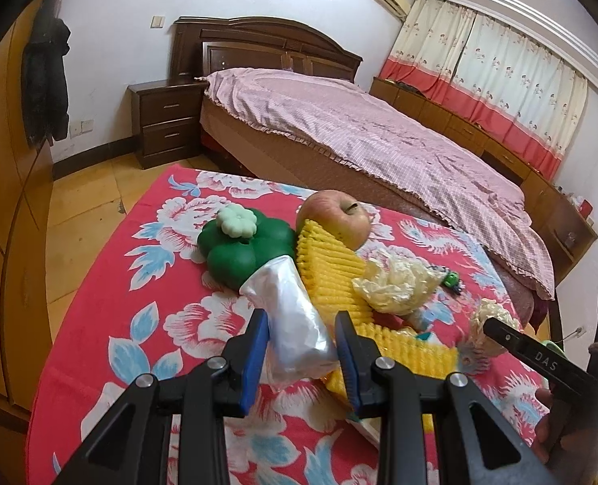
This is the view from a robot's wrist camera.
i need the depth for the spot at pixel x=180, y=69
[cm] Roughly is fine. Answer: 125
Checking: how far is the spot at pixel x=240, y=224 from my camera right now in cm? Roughly is fine. Answer: 21
please estimate depth for the spot at pixel x=223, y=146
[cm] Roughly is fine. Answer: 124
Can you measure the spot at pixel x=176, y=64 to the spot at pixel x=240, y=224 in cm? Roughly is fine. Answer: 174
How far is the spot at pixel x=480, y=175 located from the spot at pixel x=200, y=93 in cm? Roughly is fine. Answer: 171
Depth reading at the spot at pixel x=480, y=175 in cm? Roughly is fine. Answer: 113
What is the direct line distance between the spot at pixel x=223, y=146 and the spot at pixel x=160, y=212 in cm? Roughly is fine. Answer: 113
